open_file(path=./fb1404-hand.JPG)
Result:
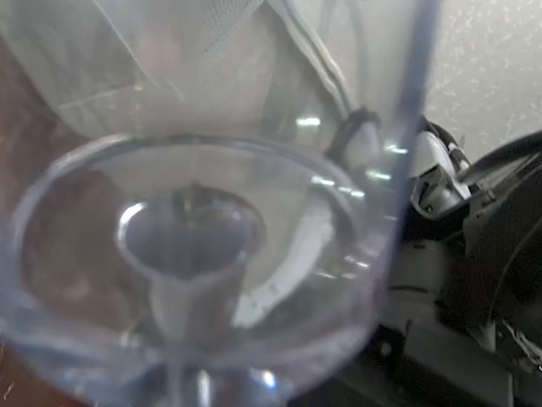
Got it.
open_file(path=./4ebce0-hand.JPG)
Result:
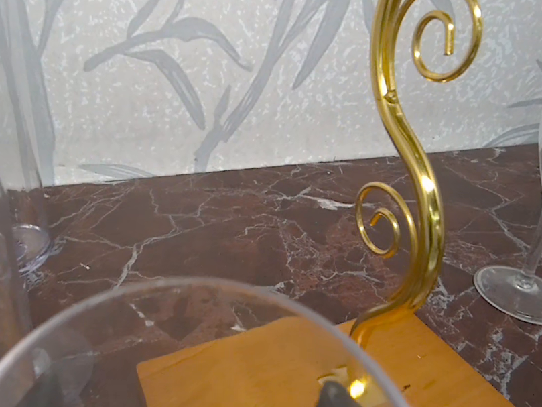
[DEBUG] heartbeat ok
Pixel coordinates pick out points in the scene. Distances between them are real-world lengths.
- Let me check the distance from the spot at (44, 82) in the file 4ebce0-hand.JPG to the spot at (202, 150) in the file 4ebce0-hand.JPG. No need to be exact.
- My estimate is 222 mm.
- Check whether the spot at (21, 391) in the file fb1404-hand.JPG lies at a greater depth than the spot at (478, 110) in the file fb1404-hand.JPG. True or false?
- false
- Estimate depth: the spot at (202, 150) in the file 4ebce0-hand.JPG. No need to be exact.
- It's roughly 612 mm from the lens.
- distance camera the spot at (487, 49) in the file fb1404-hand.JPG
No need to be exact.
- Looks like 648 mm.
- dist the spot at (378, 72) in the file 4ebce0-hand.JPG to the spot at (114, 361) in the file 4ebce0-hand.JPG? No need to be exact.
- Around 181 mm, point to point.
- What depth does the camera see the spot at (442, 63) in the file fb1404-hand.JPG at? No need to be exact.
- That's 657 mm.
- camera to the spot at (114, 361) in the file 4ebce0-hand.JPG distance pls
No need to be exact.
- The spot at (114, 361) in the file 4ebce0-hand.JPG sits about 62 mm away.
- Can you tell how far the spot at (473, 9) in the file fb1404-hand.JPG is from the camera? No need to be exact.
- The depth is 622 mm.
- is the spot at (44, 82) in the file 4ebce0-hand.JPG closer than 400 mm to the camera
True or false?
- false
